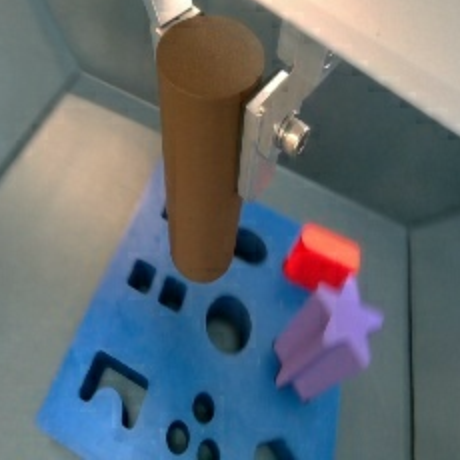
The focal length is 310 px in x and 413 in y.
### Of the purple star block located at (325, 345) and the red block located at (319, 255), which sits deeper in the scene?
the red block

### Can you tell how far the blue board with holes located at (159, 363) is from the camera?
26.9 cm

